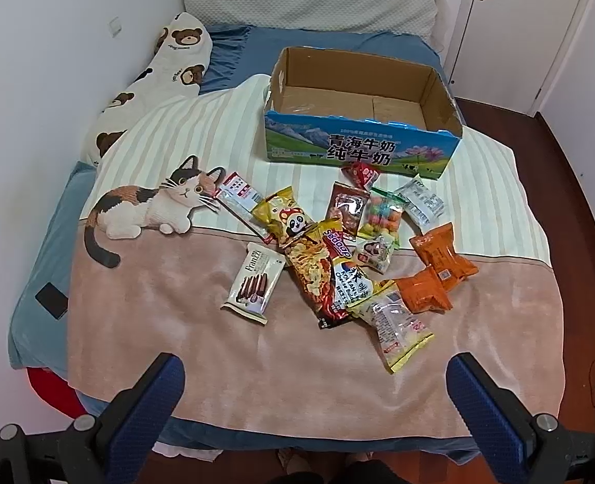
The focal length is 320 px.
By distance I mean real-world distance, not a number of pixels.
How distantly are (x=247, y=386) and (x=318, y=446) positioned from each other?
13.5cm

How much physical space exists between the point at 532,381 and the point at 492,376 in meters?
0.092

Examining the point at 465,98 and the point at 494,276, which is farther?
the point at 465,98

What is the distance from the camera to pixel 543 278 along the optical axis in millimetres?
483

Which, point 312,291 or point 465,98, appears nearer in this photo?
point 312,291

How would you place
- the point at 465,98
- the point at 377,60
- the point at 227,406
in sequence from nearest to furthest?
the point at 227,406
the point at 377,60
the point at 465,98

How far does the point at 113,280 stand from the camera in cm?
47.6

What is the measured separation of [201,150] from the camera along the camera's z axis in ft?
1.911

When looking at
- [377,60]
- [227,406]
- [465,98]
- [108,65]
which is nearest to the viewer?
[227,406]

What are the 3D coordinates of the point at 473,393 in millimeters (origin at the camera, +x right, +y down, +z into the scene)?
(60, 52, 88)

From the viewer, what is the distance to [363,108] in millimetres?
641

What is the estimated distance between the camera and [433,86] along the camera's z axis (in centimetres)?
58.2

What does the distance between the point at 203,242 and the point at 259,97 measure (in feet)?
1.154

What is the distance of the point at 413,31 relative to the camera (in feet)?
4.904

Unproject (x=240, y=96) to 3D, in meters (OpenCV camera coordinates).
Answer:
(-0.129, -0.326, 0.649)

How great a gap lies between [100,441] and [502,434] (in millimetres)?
119

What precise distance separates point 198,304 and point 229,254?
9.5 centimetres

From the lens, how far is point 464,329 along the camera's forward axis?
44.5 centimetres

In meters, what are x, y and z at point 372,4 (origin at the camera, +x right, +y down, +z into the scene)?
(0.397, -1.344, 1.384)

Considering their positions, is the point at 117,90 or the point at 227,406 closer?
the point at 227,406

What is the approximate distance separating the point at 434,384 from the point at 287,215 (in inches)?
13.79

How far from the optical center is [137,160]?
1.903 feet

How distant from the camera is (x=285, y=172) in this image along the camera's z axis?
0.564 m
